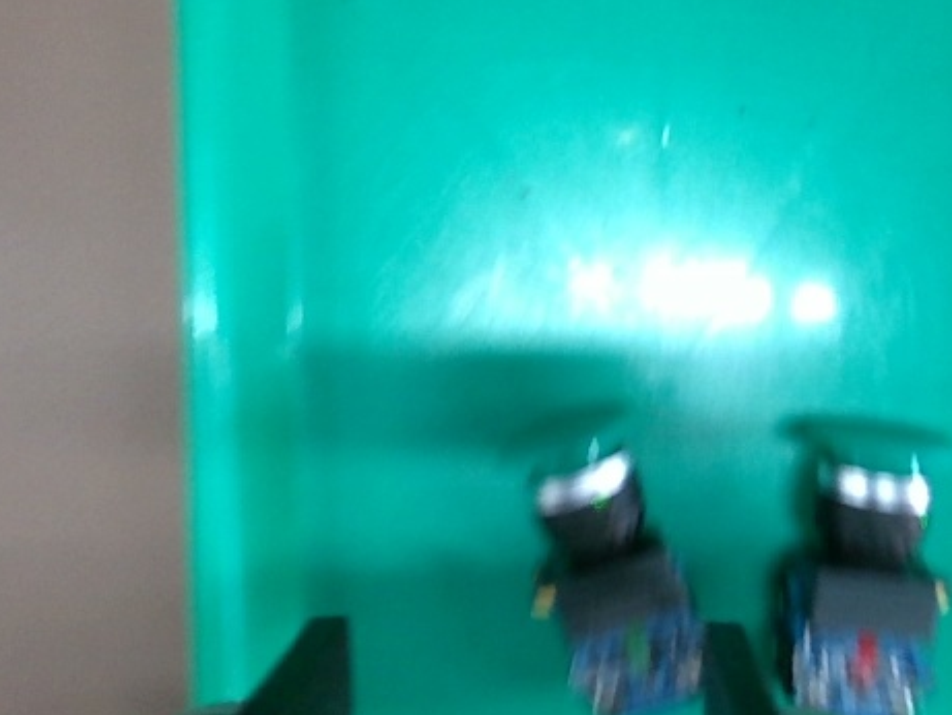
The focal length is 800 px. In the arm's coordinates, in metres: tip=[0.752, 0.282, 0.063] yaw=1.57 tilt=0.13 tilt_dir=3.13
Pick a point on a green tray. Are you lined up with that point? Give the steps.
Green tray: at (711, 162)
Spot straight below the gripper: (542, 596)
Offset right in the picture ≈ 0.049 m
Offset up in the picture ≈ 0.119 m
Picture right, in the arm's axes = (cos(yaw), sin(yaw)) = (cos(1.57), sin(1.57)) = (0.001, 1.000)
Picture up, in the arm's axes = (-sin(yaw), cos(yaw)) = (-1.000, 0.001)
Move = offset right · picture right + offset up · picture up = 0.049 · (0.001, 1.000) + 0.119 · (-1.000, 0.001) = (-0.119, 0.049) m
Goal = tip + move = (0.752, 0.282) + (-0.119, 0.049) = (0.633, 0.331) m
Length of the move = √((-0.119)² + 0.049²) = 0.129 m
Lined up (within 0.02 m)? 0.129 ≥ 0.02, so no
